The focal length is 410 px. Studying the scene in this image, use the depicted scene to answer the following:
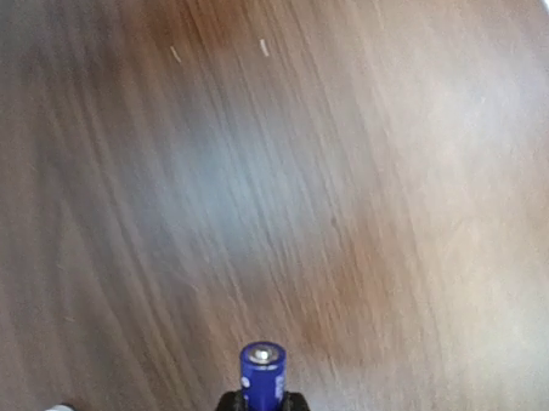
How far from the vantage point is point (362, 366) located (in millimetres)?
169

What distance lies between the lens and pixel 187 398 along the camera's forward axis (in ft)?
0.57

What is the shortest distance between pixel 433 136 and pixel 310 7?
0.08 meters

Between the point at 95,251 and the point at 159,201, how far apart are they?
4.1 cm

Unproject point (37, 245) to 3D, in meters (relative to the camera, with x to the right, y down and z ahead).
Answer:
(-0.121, 0.021, 0.185)

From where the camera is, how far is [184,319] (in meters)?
0.18

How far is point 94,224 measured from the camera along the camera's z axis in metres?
0.18

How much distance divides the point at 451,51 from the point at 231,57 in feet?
0.34

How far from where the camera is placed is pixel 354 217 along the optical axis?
0.568 feet

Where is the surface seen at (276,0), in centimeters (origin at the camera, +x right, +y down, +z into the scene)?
(0.2, -9.9, 18.1)

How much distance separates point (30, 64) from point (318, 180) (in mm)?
170

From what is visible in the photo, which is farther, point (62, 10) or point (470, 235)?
point (62, 10)

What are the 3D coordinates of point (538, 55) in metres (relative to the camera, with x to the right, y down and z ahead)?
(0.135, -0.076, 0.169)

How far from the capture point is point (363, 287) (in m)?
0.17

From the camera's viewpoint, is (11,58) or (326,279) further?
(11,58)

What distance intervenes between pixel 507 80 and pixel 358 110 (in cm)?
7.8

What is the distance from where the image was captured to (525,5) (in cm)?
17.1

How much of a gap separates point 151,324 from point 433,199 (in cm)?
13.9

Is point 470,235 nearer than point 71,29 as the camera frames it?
Yes

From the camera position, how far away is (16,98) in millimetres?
191

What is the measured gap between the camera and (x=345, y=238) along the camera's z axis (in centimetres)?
17.3
